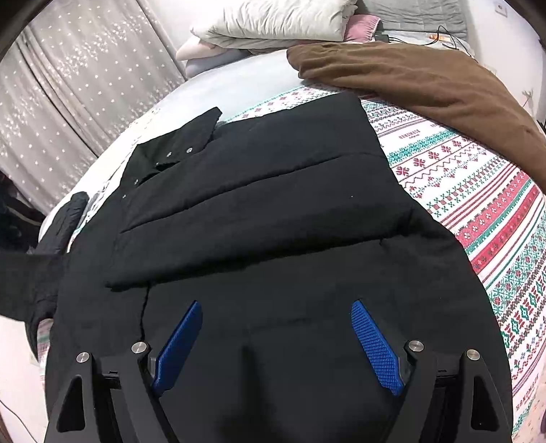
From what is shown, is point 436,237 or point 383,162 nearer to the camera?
point 436,237

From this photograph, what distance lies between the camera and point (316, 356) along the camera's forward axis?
11.1 centimetres

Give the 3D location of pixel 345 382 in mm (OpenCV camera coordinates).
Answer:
(41, 91, 96)

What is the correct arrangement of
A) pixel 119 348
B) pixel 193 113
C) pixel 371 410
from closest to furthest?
pixel 371 410
pixel 119 348
pixel 193 113

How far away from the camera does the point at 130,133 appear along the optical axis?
82.3 centimetres

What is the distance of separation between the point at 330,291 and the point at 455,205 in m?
0.145

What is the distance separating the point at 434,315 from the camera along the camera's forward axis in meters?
0.102

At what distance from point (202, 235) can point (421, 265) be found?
17.0 centimetres

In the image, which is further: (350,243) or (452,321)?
(350,243)

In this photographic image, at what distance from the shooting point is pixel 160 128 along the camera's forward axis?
61.0cm

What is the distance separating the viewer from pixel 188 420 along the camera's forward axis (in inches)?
4.05

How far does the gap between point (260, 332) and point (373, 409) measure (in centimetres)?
8.8

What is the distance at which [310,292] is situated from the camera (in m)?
0.137

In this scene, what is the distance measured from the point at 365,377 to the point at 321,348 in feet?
0.108

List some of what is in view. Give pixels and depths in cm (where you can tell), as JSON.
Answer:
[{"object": "coat", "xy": [262, 204], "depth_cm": 17.0}, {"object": "bed", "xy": [493, 190]}]

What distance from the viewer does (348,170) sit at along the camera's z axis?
0.162 metres

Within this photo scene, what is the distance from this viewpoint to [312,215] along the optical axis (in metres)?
0.153

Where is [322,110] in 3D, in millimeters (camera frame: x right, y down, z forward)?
(54, -125, 219)
